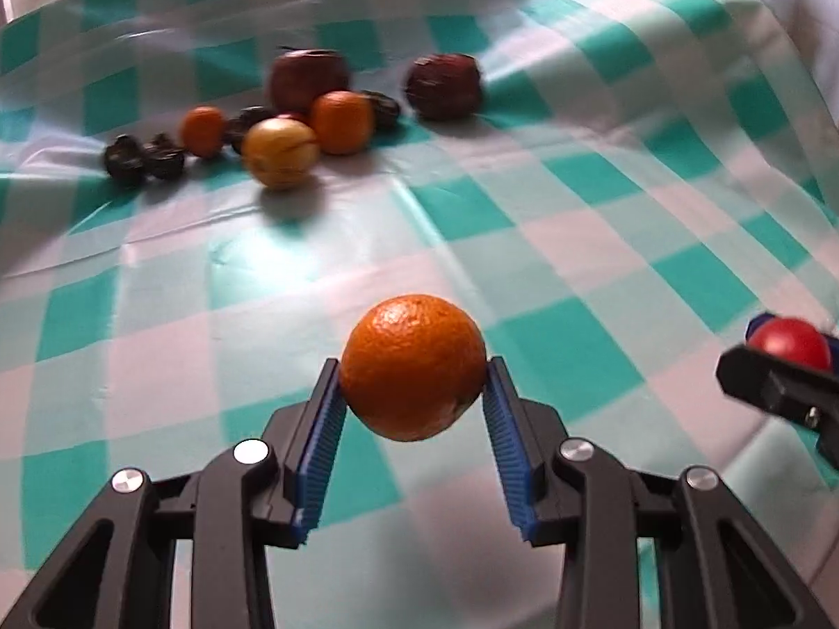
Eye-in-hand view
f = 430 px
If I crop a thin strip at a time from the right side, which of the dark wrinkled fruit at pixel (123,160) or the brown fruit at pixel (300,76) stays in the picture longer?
The dark wrinkled fruit.
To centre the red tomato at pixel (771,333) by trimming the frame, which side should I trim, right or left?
Left.
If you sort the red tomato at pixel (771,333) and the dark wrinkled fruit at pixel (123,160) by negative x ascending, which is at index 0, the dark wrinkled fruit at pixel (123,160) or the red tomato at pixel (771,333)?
The red tomato.
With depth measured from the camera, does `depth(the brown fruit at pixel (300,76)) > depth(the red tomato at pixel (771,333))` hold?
Yes.
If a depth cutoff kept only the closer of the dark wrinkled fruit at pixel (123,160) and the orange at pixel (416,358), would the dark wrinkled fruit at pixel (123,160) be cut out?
Yes.
